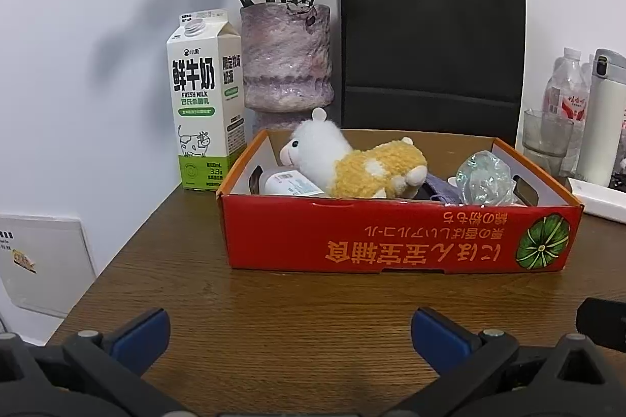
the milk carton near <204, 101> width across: 9.3 cm.
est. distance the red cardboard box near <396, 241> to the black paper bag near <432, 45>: 30.5 cm.
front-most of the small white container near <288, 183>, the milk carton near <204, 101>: The small white container.
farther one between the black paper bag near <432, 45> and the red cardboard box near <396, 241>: The black paper bag.
